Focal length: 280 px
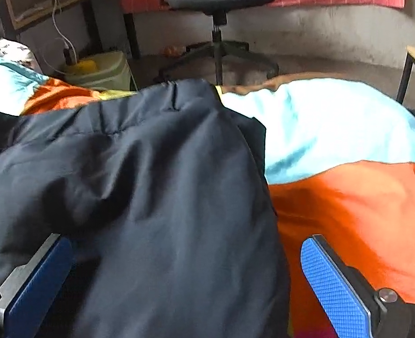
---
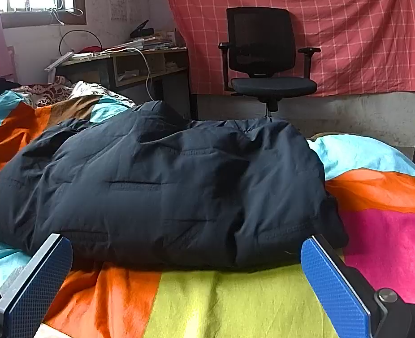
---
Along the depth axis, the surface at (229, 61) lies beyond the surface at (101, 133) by 131.1cm.
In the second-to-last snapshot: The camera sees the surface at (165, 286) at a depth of 12.2cm.
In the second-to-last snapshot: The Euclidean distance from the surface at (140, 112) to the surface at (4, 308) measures 16.9cm.
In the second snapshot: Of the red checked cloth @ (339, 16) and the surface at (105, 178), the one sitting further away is the red checked cloth @ (339, 16).
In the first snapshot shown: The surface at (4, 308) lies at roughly 5.8cm from the camera.
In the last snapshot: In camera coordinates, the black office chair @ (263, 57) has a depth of 166.1cm.
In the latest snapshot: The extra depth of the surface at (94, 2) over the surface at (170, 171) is 100.4cm.
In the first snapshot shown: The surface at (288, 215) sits 27.1cm from the camera.
